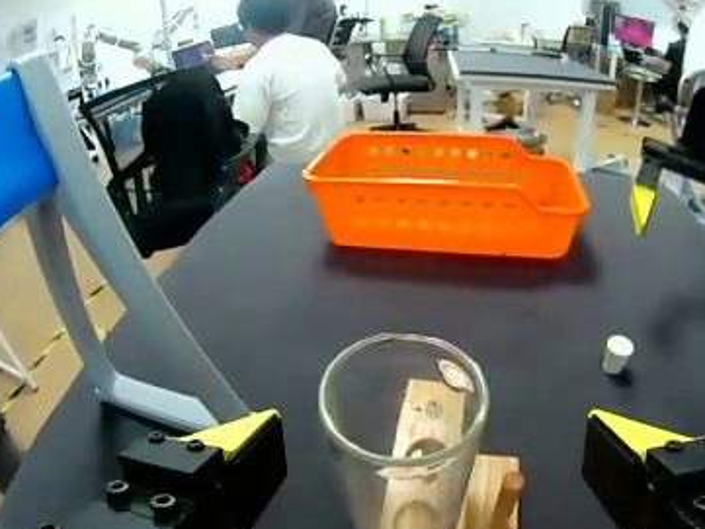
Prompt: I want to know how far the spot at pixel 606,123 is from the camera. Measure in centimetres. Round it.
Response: Roughly 324 centimetres.

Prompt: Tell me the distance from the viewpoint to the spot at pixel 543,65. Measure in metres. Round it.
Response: 1.66 metres, roughly.

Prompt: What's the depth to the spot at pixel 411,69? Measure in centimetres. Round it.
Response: Estimated at 271 centimetres.

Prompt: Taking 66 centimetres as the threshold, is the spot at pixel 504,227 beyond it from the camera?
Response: no

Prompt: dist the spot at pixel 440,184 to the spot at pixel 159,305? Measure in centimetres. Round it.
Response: About 27 centimetres.

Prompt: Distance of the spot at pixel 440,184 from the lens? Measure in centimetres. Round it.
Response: I'd say 38 centimetres.

